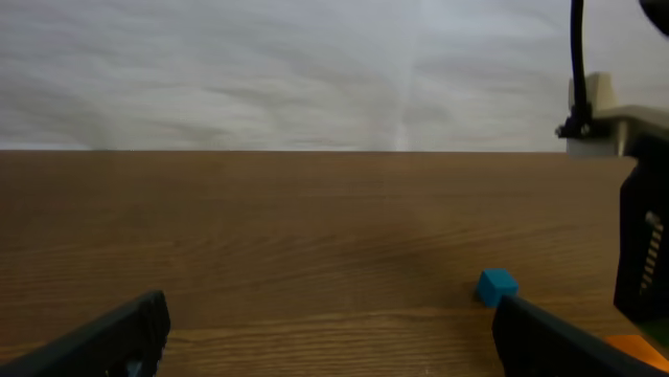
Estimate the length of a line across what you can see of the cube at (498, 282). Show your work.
Real span ≈ 3.6 cm
Edge pixels: (479, 294), (510, 275)
Span in pixels = √((510 − 479)² + (294 − 275)²) = 36 px
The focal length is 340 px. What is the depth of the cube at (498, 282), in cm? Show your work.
Distance = focal length × real span / span in pixels = 340 × 3.6 / 36 = 34.0 cm
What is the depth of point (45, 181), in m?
0.493
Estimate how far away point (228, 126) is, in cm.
61.2
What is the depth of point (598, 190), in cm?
59.8
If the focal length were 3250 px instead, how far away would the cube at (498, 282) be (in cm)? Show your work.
Distance = focal length × real span / span in pixels = 3250 × 3.6 / 36 = 325.0 cm
